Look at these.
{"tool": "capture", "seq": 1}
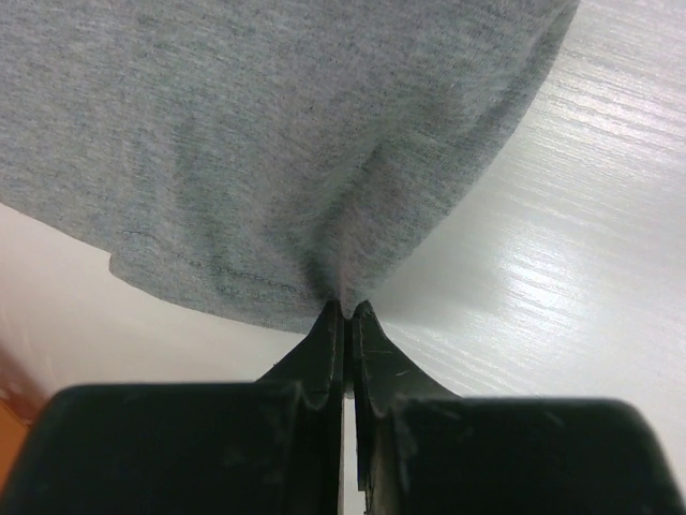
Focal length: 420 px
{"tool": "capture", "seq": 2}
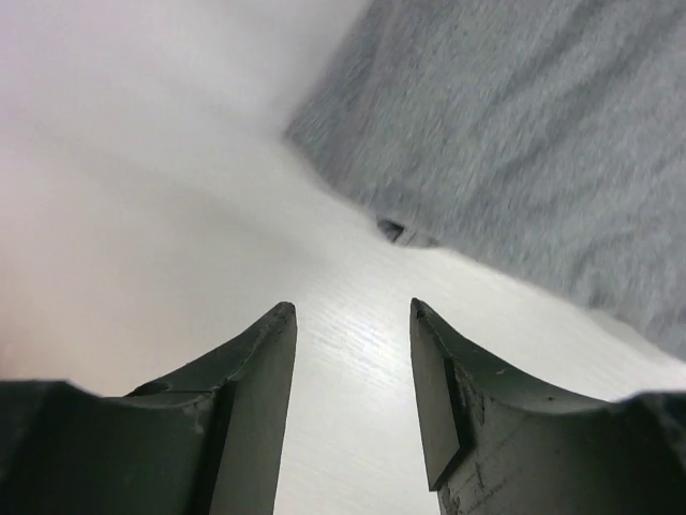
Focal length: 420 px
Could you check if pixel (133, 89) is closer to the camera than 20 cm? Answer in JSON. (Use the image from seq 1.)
{"answer": true}
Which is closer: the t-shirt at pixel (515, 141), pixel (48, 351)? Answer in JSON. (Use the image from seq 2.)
{"answer": "t-shirt at pixel (515, 141)"}
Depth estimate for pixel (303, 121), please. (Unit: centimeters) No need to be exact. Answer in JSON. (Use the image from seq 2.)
{"answer_cm": 20}
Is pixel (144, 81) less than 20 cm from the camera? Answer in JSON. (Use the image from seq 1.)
{"answer": true}
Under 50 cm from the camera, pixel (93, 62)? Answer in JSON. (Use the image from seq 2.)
{"answer": true}
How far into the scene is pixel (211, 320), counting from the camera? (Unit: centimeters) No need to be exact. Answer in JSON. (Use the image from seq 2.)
{"answer_cm": 24}
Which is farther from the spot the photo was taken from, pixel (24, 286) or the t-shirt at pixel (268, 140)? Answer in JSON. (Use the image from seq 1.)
{"answer": "pixel (24, 286)"}
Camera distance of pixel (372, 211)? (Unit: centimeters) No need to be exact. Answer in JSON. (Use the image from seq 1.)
{"answer_cm": 13}
